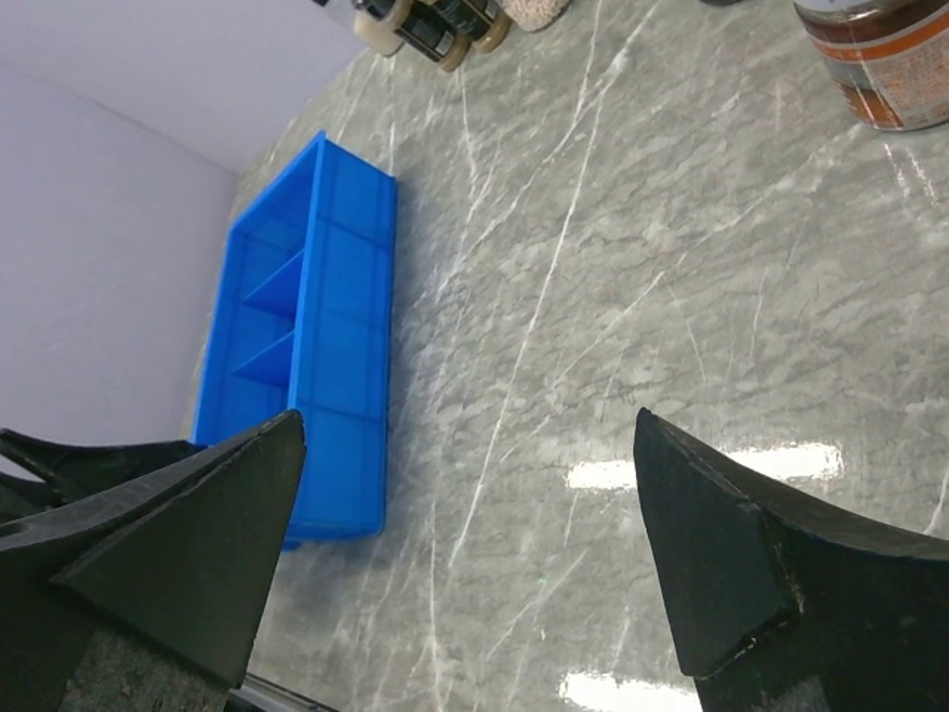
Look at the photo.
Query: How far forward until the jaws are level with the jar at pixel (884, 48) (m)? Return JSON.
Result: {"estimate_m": 0.138}
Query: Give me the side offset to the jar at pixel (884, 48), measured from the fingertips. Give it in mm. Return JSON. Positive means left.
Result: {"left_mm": -148}
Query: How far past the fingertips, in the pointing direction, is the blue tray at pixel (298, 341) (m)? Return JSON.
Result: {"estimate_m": 0.194}
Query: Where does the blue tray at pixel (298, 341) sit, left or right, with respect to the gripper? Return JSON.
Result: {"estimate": "left"}
